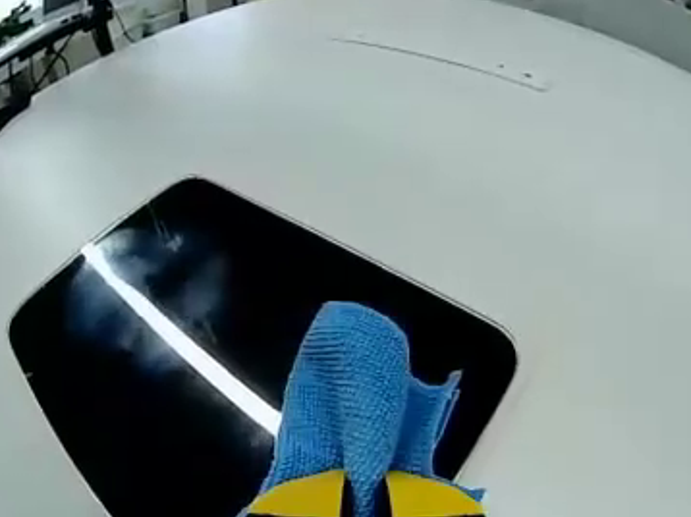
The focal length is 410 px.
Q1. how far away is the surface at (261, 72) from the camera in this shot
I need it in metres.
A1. 0.407m

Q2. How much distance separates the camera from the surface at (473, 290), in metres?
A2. 0.180m

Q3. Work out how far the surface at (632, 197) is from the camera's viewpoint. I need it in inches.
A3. 9.3in

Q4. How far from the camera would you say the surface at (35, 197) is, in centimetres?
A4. 26.7cm

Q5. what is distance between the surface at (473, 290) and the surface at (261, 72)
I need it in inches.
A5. 13.7in

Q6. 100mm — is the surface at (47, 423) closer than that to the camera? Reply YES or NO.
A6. NO

